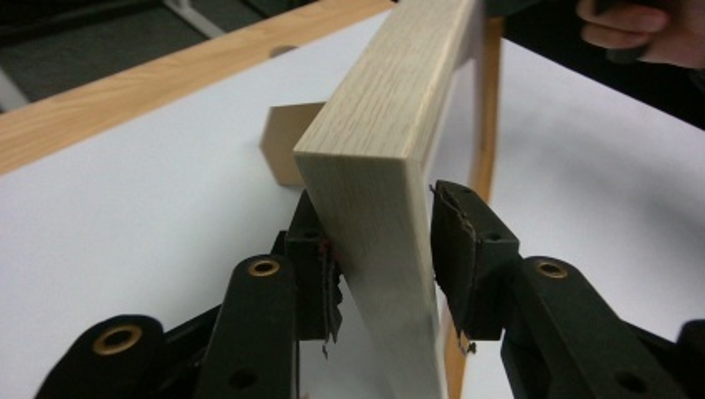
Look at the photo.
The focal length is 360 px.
> quick q: pixel [44, 271] under 4 in from the cam?
No.
> Who is nearer to the camera, pixel [471, 373] or pixel [318, 182]?
Pixel [318, 182].
> what depth is pixel [243, 178] at
11.4 in.
> For this image, is pixel [330, 281] less than 5 in away from the camera?
Yes.
> Along the viewing direction, how far away is pixel [230, 158]?
11.9 in.
> Work out how far pixel [330, 281] is from pixel [44, 271].
9.2 in.
> Under 5 in from the camera, pixel [160, 231]?
No.
